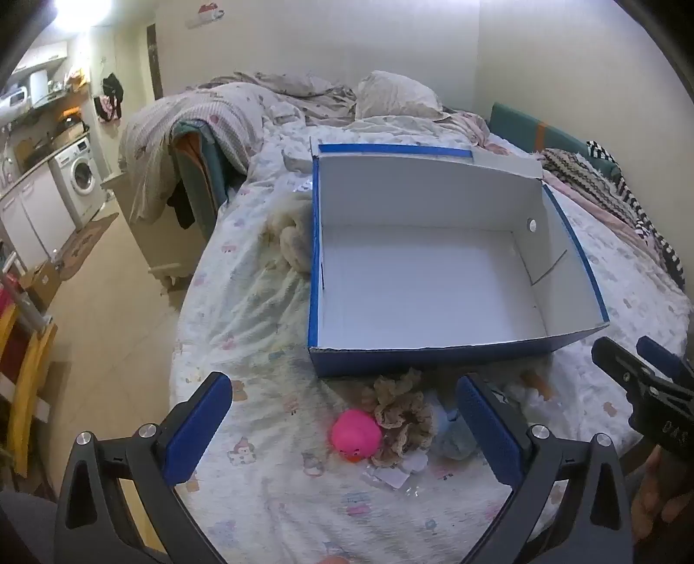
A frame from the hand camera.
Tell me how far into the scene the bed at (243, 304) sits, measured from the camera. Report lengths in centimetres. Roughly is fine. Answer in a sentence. The bed at (243, 304) is at a depth of 34 centimeters.
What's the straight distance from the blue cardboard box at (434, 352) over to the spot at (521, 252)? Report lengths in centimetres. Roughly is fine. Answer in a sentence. The distance from the blue cardboard box at (434, 352) to the spot at (521, 252) is 31 centimeters.
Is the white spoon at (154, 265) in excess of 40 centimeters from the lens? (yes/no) No white spoon in view, so I can't say.
